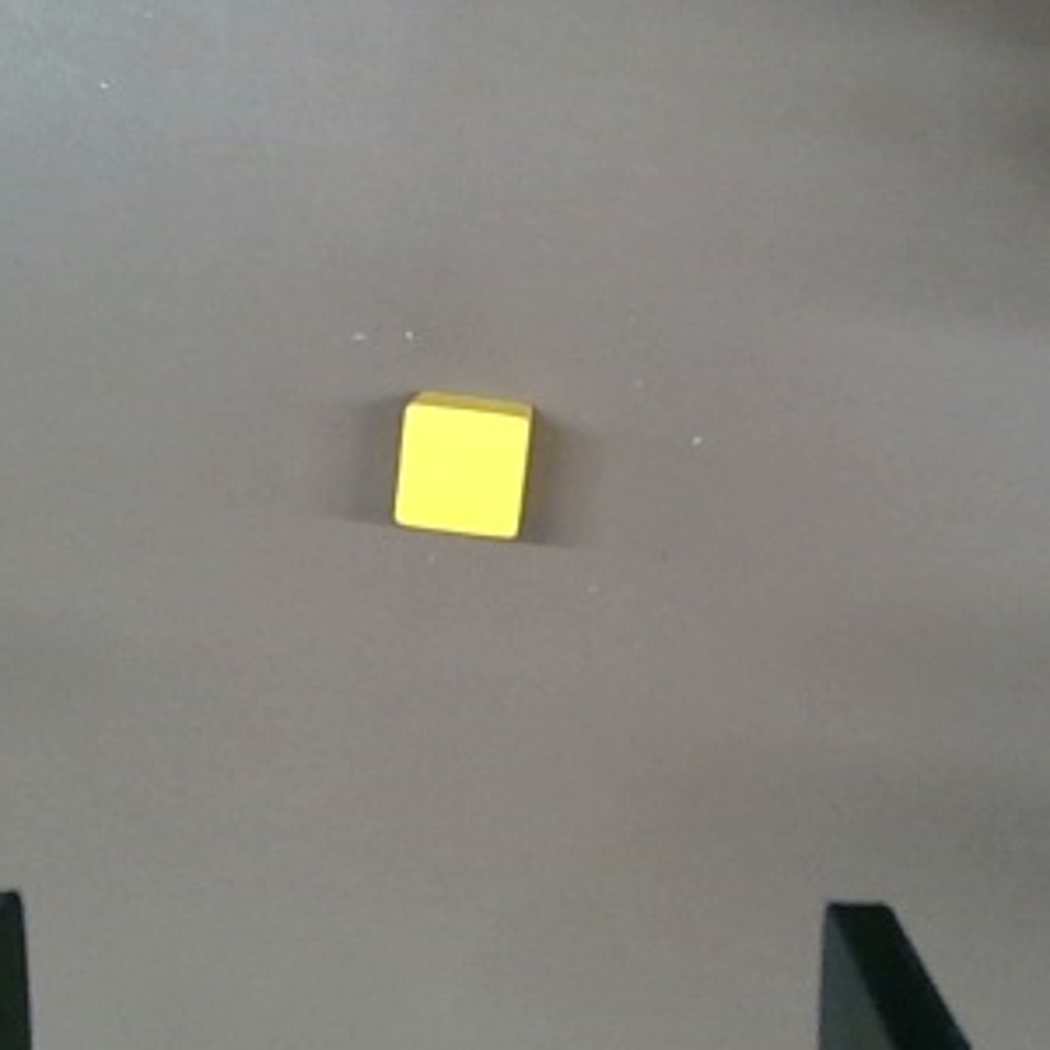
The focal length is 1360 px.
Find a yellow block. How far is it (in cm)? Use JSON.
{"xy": [467, 446], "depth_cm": 54.0}
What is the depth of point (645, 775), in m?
0.61
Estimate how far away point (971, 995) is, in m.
0.62
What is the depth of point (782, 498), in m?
0.59
